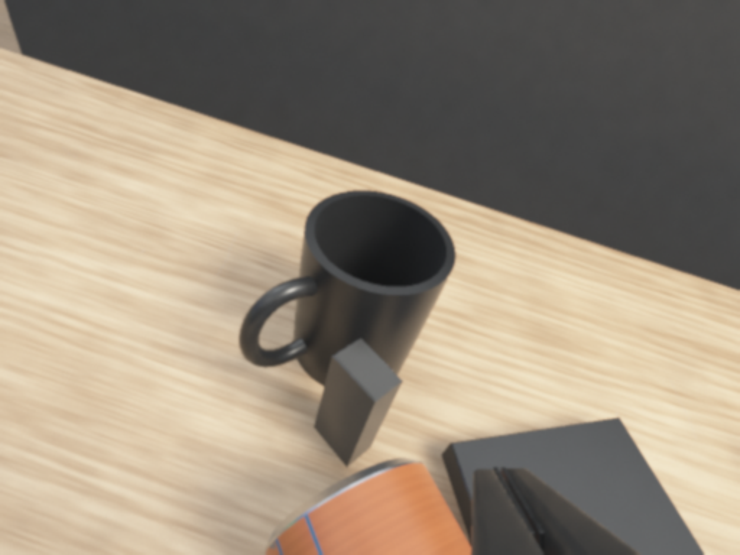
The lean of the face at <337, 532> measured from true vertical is 63 deg.
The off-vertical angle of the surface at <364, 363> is 90 deg.
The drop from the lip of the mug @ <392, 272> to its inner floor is 8.5 centimetres.
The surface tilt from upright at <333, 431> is 0 deg.
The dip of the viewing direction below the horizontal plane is 45 deg.
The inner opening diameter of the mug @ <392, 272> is 6.9 centimetres.
